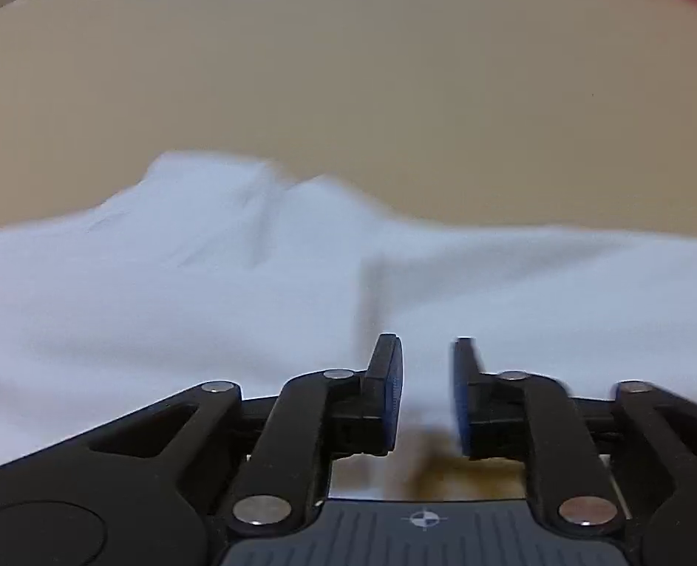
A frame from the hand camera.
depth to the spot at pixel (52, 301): 28.1 cm
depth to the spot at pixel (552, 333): 22.1 cm
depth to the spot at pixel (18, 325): 27.0 cm
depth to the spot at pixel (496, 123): 36.4 cm
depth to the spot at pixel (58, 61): 62.6 cm
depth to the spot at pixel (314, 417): 8.8 cm
